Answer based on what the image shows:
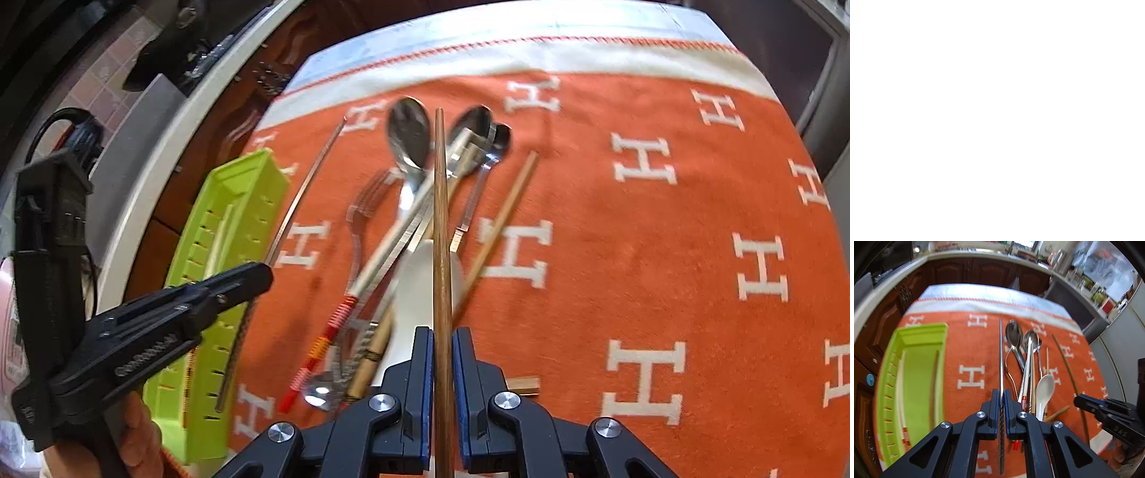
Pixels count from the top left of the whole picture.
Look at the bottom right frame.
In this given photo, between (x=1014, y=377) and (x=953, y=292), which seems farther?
(x=953, y=292)

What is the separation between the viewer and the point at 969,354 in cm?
21.8

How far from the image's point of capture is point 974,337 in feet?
0.799

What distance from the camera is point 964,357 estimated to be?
21.2cm

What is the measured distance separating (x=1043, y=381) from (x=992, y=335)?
150 millimetres

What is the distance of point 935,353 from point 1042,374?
222mm

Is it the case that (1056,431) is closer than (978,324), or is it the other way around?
(1056,431)

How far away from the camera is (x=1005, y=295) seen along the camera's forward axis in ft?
1.290

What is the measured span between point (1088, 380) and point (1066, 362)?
0.104 meters

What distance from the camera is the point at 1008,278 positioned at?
2.635ft

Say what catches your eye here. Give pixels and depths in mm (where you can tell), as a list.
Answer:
- metal chopstick (1001, 353)
- white ceramic spoon (1044, 392): 196 mm
- green tray (888, 383)
- orange cloth (969, 342): 234 mm

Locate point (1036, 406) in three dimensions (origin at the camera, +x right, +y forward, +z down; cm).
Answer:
(6.6, 18.6, 8.4)

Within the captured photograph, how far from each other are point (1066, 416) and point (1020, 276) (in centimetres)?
103.5

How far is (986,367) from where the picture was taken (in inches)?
8.37

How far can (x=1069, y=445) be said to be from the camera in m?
0.048

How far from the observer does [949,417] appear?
15.1cm

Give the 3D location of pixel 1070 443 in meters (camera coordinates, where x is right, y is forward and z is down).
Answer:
(0.047, 0.048, 0.054)
